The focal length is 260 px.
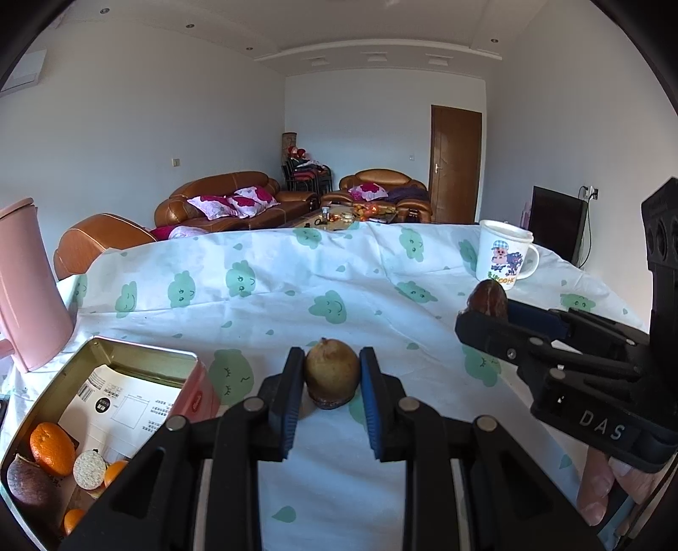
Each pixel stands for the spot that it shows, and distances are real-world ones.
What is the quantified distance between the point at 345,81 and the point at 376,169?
1.809 metres

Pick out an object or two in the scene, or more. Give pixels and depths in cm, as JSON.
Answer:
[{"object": "tablecloth", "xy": [276, 305], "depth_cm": 31.9}, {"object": "small brownish-green fruit", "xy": [332, 371], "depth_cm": 10.5}]

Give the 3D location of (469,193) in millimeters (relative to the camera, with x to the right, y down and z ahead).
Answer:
(2320, -1631, 3716)

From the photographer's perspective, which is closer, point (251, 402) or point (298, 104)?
point (251, 402)

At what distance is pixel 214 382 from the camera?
0.667ft

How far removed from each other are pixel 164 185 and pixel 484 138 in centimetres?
465.5

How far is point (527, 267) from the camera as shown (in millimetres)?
364

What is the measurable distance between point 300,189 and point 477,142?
10.246ft

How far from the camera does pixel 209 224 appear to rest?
1.976m

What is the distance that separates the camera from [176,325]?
275 millimetres

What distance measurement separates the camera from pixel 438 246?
0.429m

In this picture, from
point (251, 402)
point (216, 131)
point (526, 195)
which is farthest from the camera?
point (216, 131)

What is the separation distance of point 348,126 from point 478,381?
4594 mm

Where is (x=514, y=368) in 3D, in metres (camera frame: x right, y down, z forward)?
(0.183, 0.078, 0.204)

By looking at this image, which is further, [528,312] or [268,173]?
[268,173]

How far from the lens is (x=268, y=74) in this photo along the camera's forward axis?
3135 mm

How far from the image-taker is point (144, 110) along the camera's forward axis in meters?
1.577

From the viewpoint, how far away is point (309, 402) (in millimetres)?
191
